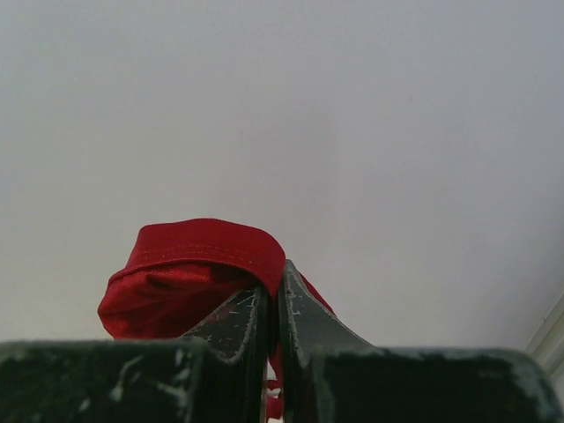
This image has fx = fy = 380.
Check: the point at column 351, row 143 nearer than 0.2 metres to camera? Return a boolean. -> false
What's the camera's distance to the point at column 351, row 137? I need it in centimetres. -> 29.3 centimetres
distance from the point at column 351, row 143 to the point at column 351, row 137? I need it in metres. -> 0.006 metres
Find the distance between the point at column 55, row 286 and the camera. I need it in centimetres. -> 46.9 centimetres
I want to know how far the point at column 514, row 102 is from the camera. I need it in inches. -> 10.3 inches
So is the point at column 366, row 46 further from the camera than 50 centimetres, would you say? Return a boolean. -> false
